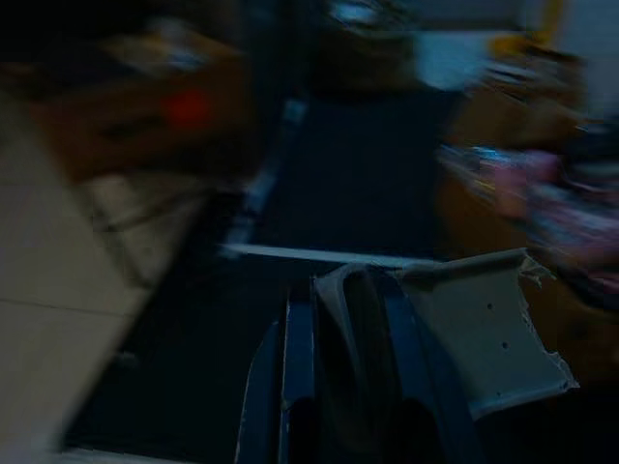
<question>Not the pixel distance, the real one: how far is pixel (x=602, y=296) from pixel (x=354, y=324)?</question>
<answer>697 mm</answer>
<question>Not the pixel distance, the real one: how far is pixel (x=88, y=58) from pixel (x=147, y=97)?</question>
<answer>226 mm</answer>
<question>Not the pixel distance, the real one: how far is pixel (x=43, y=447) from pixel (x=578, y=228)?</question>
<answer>1137 mm</answer>
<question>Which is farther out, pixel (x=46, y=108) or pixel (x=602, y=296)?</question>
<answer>Pixel (x=46, y=108)</answer>
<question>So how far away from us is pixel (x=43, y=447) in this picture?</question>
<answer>818 mm</answer>
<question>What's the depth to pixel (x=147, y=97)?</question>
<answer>848 mm</answer>
